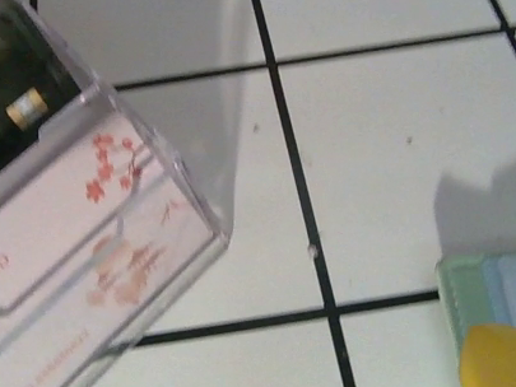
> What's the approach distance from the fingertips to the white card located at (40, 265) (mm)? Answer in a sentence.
In the pointing direction, the distance still to close between the jaws and the white card located at (40, 265) is 43 millimeters.
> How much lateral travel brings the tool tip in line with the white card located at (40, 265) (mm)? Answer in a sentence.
In the left-right direction, the white card located at (40, 265) is displaced from the claw by 47 millimeters left.
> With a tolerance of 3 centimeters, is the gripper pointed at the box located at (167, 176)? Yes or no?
yes
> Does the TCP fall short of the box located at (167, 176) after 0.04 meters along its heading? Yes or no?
yes
